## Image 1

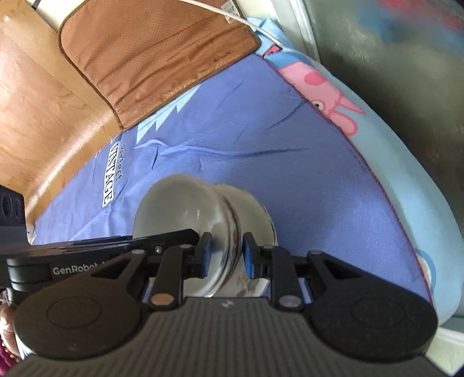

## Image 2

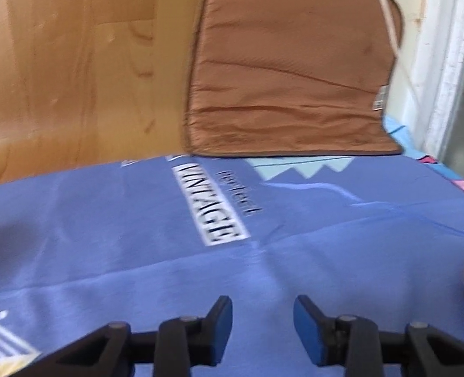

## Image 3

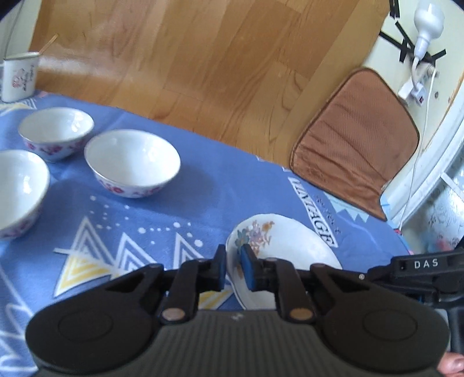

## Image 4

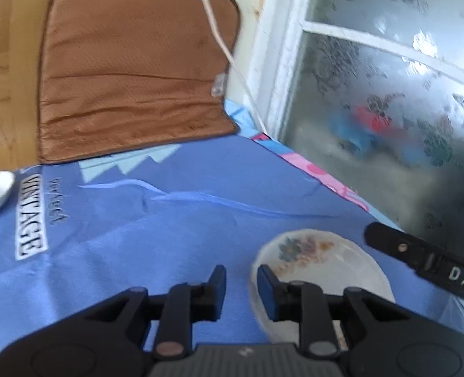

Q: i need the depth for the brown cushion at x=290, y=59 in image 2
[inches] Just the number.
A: 18
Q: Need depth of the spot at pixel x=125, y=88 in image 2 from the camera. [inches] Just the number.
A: 17
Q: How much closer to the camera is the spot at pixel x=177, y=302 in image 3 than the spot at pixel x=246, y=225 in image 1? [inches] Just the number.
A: 3
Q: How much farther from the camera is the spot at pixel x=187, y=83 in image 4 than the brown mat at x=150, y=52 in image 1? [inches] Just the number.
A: 4
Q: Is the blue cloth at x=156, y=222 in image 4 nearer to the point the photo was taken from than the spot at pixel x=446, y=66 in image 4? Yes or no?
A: Yes
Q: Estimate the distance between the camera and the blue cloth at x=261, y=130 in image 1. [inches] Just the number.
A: 9
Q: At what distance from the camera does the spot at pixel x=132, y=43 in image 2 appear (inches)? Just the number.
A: 16
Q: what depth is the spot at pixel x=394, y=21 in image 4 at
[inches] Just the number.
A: 12
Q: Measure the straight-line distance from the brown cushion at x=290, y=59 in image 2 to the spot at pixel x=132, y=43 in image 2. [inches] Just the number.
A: 9
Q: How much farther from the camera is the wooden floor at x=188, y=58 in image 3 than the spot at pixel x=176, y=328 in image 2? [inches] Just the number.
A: 10
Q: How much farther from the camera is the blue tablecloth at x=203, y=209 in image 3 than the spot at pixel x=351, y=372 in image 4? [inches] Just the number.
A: 7
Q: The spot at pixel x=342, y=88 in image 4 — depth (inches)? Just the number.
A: 18
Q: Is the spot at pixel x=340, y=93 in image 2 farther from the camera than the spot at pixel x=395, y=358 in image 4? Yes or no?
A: Yes
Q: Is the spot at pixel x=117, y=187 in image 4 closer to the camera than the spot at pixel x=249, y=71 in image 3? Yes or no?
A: Yes
